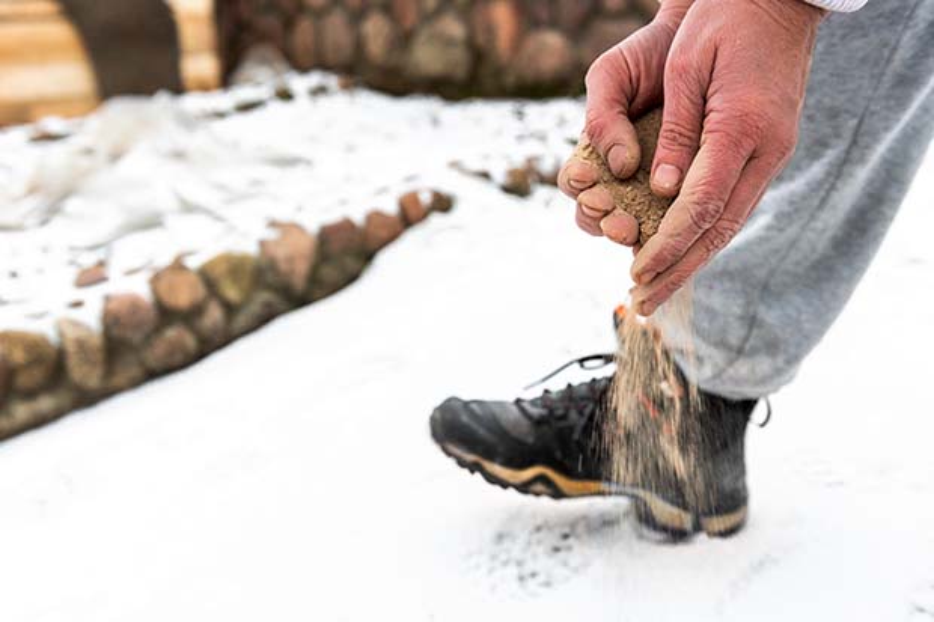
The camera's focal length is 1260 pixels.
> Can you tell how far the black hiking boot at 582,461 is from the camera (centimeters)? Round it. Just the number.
115
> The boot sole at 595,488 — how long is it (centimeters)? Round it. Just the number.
28
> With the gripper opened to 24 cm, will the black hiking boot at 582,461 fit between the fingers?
yes
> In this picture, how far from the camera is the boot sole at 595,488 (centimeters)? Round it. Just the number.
115
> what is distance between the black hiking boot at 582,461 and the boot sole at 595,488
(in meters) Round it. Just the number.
0.03
